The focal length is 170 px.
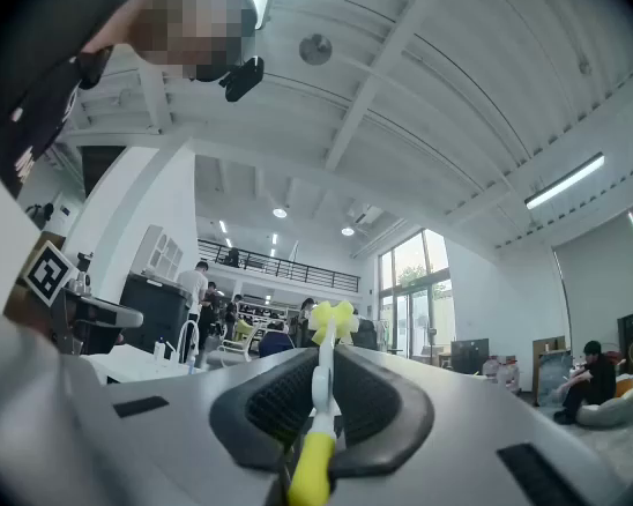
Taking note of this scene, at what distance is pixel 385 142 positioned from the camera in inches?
57.61

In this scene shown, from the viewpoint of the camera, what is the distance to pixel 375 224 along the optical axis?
6.789 meters

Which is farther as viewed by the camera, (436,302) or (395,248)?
(395,248)

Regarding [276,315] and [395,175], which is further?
[276,315]

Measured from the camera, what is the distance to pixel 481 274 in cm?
289.8

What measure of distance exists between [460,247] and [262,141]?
4686mm

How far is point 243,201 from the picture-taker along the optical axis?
23.644 ft

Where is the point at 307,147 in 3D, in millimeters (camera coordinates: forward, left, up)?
(1660, 99, 1092)

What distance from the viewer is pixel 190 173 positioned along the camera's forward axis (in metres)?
2.899

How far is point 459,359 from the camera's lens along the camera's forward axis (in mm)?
2296

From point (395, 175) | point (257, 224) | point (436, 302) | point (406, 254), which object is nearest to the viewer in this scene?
point (395, 175)

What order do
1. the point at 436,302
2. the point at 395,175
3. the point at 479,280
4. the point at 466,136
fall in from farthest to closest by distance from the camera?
the point at 436,302
the point at 479,280
the point at 395,175
the point at 466,136

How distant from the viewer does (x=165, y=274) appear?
8.302 ft

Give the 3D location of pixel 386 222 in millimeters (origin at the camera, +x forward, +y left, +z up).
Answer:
(6184, -2600, 1163)

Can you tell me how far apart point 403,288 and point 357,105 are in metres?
5.747

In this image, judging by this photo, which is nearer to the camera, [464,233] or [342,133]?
[342,133]

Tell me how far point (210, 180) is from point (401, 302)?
28.382 ft

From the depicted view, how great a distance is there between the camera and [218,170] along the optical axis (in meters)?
5.906

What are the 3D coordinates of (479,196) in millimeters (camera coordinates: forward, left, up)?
(1648, -2055, 739)

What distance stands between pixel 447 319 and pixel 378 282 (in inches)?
133.84

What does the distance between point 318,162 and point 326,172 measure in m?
0.143

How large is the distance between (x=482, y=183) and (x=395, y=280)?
16.603 ft

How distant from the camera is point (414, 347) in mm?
4387
